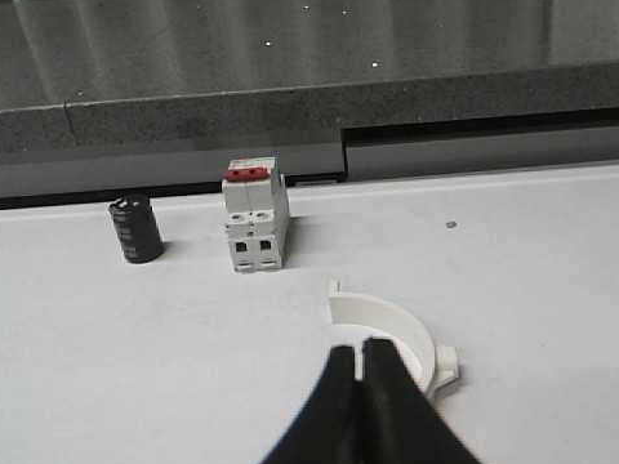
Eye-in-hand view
<question>Along whichever side is longest, how long is the black cylindrical capacitor seen at x=132, y=213?</question>
<answer>5.2 centimetres</answer>
